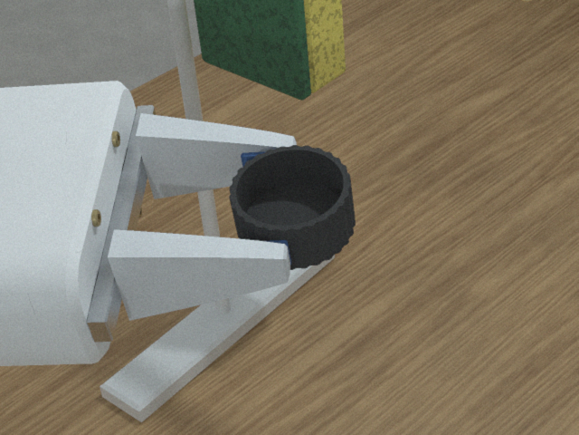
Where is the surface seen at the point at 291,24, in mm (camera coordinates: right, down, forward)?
(1, -80, 473)

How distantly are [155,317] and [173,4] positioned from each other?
20.7 cm

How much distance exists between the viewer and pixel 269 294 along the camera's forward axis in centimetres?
64.1

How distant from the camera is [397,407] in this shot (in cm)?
58.3

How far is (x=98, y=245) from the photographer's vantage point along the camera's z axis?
0.330m

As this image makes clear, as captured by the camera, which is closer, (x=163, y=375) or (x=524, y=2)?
(x=163, y=375)

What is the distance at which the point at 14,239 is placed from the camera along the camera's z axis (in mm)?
317

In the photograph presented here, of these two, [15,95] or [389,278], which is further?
[389,278]

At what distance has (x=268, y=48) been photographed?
0.491m

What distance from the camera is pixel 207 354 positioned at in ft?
2.003

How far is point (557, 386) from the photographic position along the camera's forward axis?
0.586 metres

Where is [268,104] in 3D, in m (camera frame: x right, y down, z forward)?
(-0.015, -0.081, 0.820)

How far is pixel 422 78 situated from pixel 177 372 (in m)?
0.335

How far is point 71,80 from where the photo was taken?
220.0 centimetres

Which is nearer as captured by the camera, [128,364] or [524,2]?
[128,364]

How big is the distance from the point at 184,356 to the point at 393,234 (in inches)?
6.32

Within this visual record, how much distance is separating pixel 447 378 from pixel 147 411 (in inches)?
6.17
